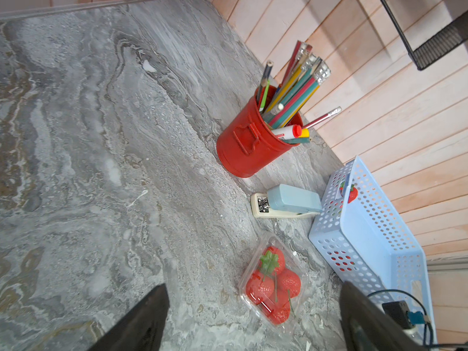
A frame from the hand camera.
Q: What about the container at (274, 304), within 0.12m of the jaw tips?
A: nope
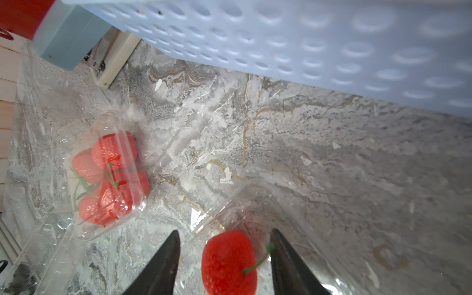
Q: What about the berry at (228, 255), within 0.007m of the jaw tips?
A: nope
